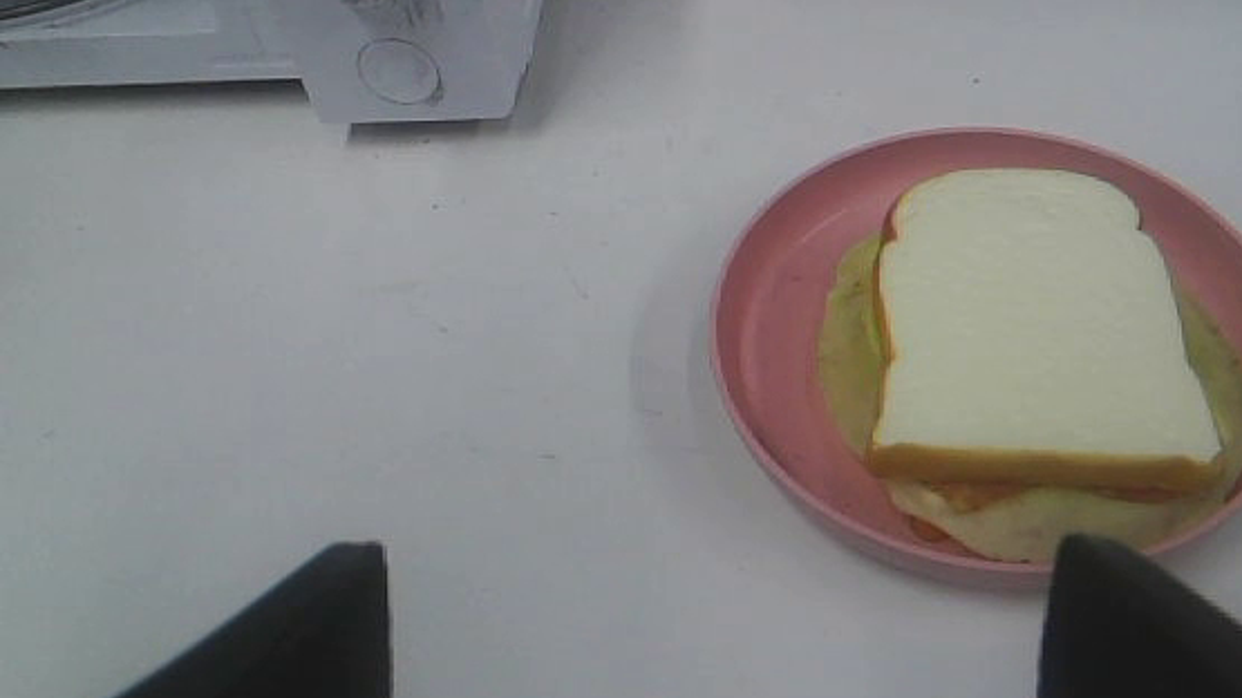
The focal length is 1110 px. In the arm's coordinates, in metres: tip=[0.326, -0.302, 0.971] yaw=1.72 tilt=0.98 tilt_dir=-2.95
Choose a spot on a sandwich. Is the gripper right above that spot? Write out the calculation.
Sandwich: pixel (1035, 343)
Spot straight below the gripper: below the picture
Offset right in the picture ~ 0.102 m
Offset up in the picture ~ 0.169 m
Picture right, in the arm's axes = (cos(yaw), sin(yaw)) = (cos(1.72), sin(1.72)) = (-0.149, 0.989)
Picture up, in the arm's axes = (-sin(yaw), cos(yaw)) = (-0.989, -0.149)
Move = offset right * picture right + offset up * picture up = 0.102 * (-0.149, 0.989) + 0.169 * (-0.989, -0.149) = (-0.182, 0.076) m
New position = tip + move = (0.326, -0.302) + (-0.182, 0.076) = (0.144, -0.226) m
Length of the move = sqrt((-0.182)**2 + 0.076**2) = 0.197 m
Lined up (within 0.02 m)? 0.197 >= 0.02, so no
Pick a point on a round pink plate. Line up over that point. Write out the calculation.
Round pink plate: pixel (773, 316)
Spot straight below the gripper: below the picture
Offset right in the picture ~ 0.016 m
Offset up in the picture ~ 0.221 m
Picture right, in the arm's axes = (cos(yaw), sin(yaw)) = (cos(1.72), sin(1.72)) = (-0.149, 0.989)
Picture up, in the arm's axes = (-sin(yaw), cos(yaw)) = (-0.989, -0.149)
Move = offset right * picture right + offset up * picture up = 0.016 * (-0.149, 0.989) + 0.221 * (-0.989, -0.149) = (-0.221, -0.017) m
New position = tip + move = (0.326, -0.302) + (-0.221, -0.017) = (0.105, -0.319) m
Length of the move = sqrt((-0.221)**2 + (-0.017)**2) = 0.222 m
Lined up to begin with (within 0.02 m)? 0.222 >= 0.02, so no
